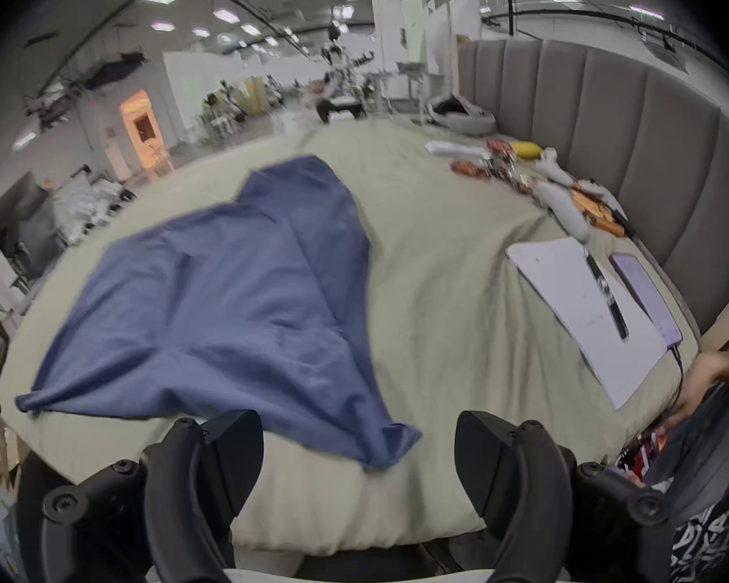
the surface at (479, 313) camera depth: 217 mm.
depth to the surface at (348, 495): 129 mm.
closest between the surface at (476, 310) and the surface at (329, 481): The surface at (329, 481).
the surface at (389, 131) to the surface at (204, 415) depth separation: 510 mm.
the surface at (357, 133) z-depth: 685 mm.
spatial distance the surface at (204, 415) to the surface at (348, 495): 131 mm.
